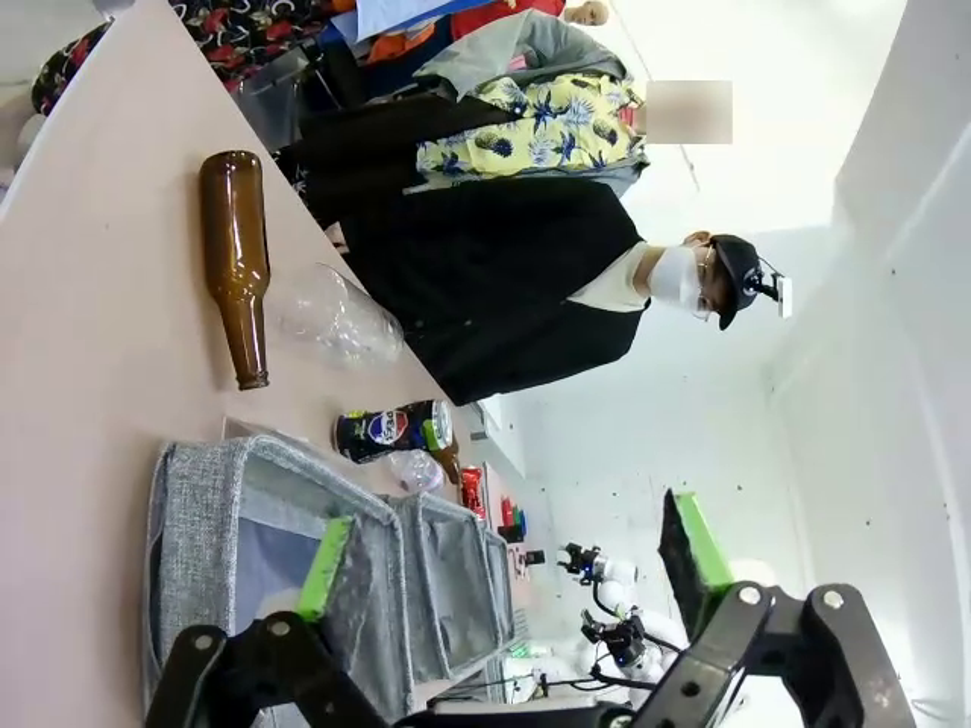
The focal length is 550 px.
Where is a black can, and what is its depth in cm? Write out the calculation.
Position in the image: (419, 425)
Edge pixels: (333, 439), (451, 423)
Size in the image = √((451 - 333)² + (439 - 423)²) = 119 px
Actual size ≈ 13.3 cm
Distance = focal length · actual size / size in the image = 550 · 13.3 / 119 = 61.5 cm
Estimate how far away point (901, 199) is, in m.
1.674
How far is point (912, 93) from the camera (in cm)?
137.4
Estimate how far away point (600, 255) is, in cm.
97.2
